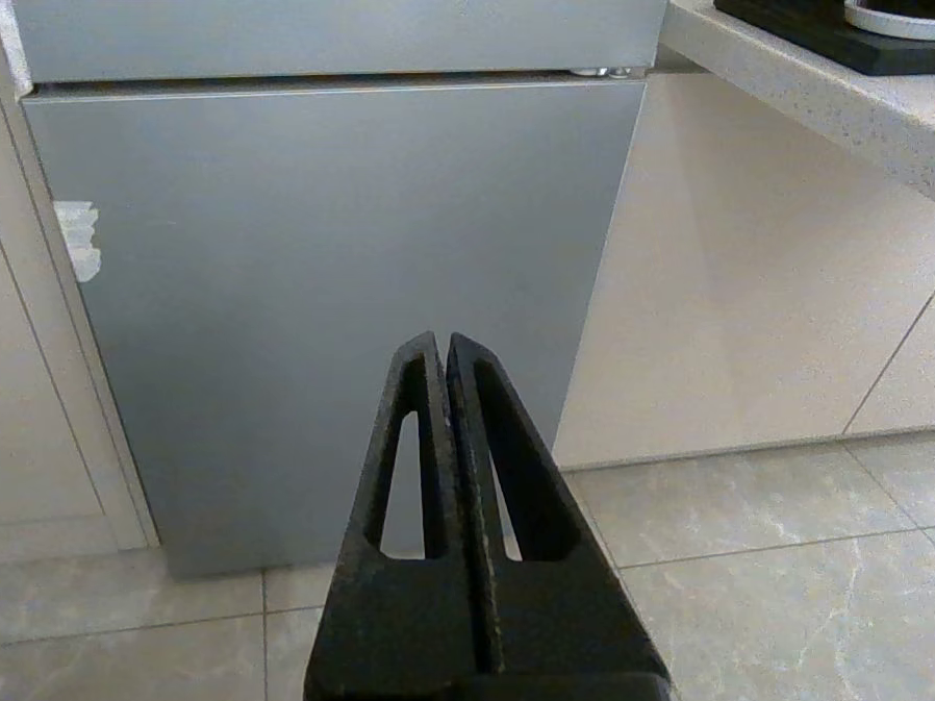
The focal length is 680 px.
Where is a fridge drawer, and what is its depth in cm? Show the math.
Pixel: (108, 40)
Endpoints: (22, 41), (656, 41)
Size in pixels = 656 - 22 = 634 px
True size ~ 57.4 cm
Depth = focal length * true size / size in pixels = 680 * 57.4 / 634 = 61.6 cm
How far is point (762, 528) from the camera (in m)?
1.18
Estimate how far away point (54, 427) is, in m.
0.89
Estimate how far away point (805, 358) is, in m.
1.10
